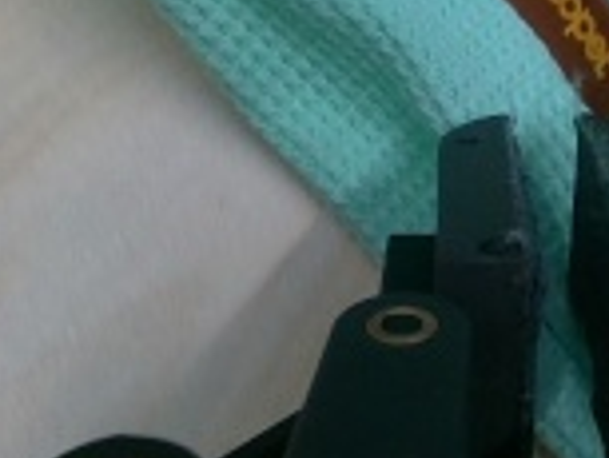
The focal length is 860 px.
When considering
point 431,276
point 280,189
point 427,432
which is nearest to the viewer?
point 427,432

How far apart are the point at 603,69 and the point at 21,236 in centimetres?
7.7

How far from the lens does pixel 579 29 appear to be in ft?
0.323

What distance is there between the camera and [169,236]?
0.119 metres

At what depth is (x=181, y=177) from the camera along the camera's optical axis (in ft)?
0.394

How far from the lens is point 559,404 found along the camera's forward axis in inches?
3.57

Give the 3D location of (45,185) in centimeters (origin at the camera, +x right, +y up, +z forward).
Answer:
(-3.3, 0.6, 12.2)

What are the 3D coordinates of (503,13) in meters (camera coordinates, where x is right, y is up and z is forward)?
(0.024, 0.026, 0.099)

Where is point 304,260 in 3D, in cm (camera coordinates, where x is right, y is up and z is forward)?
(0.0, -0.4, 11.6)

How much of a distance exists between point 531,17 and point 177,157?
5.1 cm

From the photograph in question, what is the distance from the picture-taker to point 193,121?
12.1 centimetres

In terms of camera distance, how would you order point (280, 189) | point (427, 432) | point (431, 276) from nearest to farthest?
point (427, 432) → point (431, 276) → point (280, 189)

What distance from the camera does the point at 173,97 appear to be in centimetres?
12.2

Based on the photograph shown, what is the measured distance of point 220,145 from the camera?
120 mm

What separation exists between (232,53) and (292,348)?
0.039m

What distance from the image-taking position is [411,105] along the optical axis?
0.313ft

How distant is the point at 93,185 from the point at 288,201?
2.7 cm

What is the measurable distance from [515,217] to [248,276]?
1.87 inches

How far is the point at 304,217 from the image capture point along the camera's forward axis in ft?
0.366

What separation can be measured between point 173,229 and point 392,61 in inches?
1.58

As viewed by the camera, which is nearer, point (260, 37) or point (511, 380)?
point (511, 380)

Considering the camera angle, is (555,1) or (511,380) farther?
(555,1)

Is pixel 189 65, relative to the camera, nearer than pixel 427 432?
No
